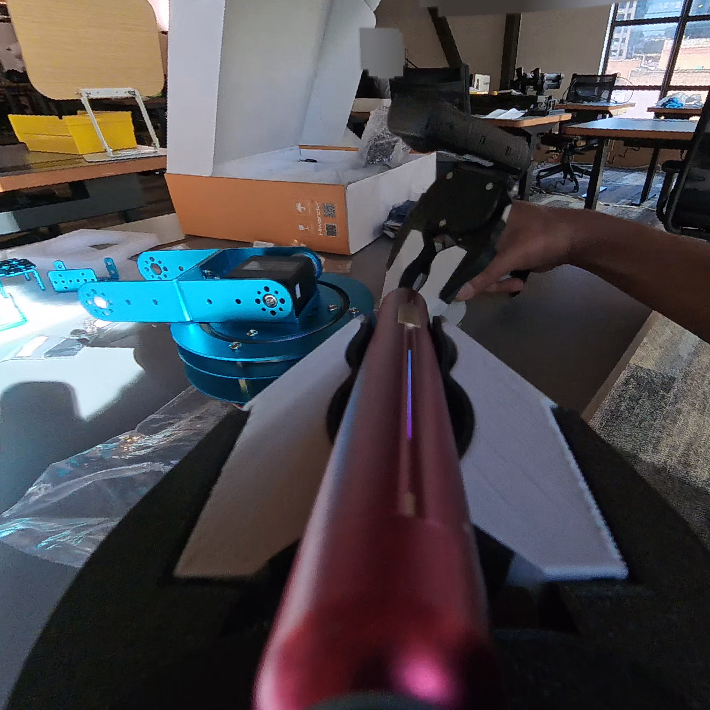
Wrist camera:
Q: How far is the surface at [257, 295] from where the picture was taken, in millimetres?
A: 244 millimetres
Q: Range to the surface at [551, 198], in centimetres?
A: 383 centimetres
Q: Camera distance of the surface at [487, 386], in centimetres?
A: 10 centimetres
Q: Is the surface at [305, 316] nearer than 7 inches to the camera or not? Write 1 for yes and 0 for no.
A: 0
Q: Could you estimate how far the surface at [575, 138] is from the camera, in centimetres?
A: 371 centimetres
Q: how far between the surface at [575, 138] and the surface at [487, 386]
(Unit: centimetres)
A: 456 centimetres
